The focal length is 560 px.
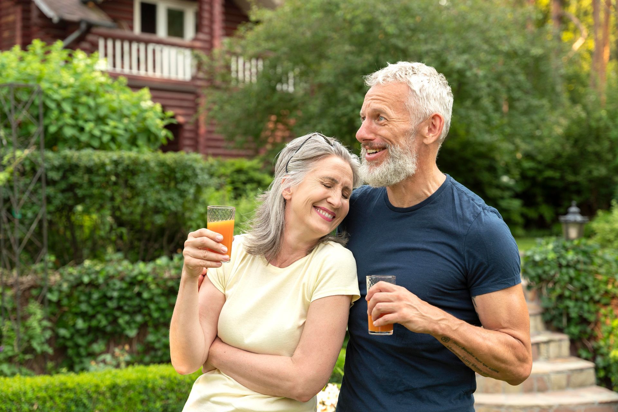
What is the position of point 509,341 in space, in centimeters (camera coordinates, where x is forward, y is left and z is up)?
(190, -68, -46)

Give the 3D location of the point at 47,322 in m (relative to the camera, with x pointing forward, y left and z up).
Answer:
(5.26, 2.46, -1.09)

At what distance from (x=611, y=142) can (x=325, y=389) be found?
43.0 ft

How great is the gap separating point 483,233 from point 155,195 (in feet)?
16.4

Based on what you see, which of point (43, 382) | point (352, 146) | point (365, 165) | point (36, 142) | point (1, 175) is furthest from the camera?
point (352, 146)

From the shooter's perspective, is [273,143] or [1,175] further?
[273,143]

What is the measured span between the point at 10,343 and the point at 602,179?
44.3 ft

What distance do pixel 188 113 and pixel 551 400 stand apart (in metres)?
10.4

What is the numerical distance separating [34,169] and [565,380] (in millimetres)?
5972

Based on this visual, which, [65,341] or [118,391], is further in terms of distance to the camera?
[65,341]

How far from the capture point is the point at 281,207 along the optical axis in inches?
91.8

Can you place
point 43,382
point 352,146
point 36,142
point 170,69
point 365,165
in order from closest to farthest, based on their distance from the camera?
point 365,165, point 43,382, point 36,142, point 352,146, point 170,69

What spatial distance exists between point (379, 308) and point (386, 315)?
0.03 m

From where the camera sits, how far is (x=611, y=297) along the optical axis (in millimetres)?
5992

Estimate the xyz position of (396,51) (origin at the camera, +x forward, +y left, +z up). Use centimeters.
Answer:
(967, -151, 266)

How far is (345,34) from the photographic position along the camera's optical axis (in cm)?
987

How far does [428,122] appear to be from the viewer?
2174 millimetres

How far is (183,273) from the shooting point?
209cm

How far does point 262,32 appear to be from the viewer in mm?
10711

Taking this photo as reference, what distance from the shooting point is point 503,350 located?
189cm

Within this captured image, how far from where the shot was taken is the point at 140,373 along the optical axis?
4418mm

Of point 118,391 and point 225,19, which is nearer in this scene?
point 118,391

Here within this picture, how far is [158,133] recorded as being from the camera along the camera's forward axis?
7211mm
